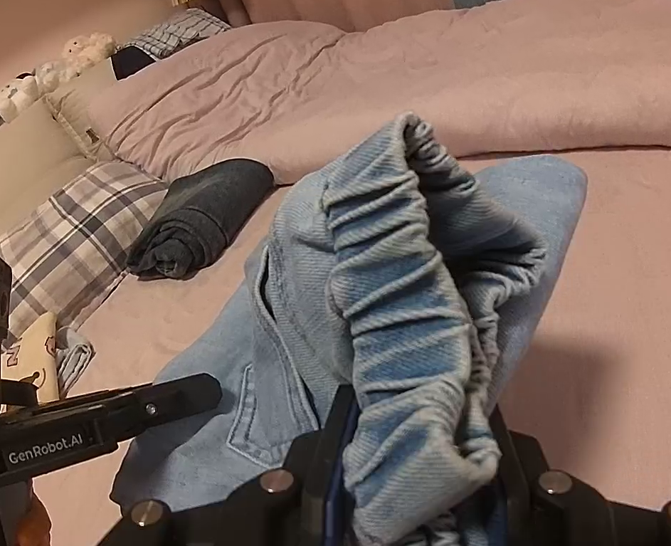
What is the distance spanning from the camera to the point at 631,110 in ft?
1.111

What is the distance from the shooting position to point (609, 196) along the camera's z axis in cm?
32.3

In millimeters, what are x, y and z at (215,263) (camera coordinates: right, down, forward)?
(-167, -15, 595)

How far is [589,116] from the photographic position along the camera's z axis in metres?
0.369

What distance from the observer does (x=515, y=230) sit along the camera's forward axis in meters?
0.107

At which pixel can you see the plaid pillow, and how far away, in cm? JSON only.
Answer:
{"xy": [75, 230], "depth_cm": 73.1}

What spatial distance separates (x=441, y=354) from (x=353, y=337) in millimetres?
22

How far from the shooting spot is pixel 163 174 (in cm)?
89.5

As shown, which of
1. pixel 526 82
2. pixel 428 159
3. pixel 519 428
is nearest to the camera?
pixel 428 159

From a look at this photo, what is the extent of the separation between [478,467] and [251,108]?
3.230 feet

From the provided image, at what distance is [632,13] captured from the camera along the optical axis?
537 millimetres

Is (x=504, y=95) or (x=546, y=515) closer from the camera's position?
(x=546, y=515)

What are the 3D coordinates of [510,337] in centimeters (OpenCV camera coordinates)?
(4.6, 1.7, 10.8)

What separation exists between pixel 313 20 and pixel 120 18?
731 mm

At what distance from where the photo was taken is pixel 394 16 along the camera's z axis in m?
1.203

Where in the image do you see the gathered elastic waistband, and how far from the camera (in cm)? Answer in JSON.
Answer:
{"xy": [417, 280], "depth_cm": 9.4}

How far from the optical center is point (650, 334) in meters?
0.211

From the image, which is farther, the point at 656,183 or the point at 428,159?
the point at 656,183

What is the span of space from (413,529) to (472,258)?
71mm
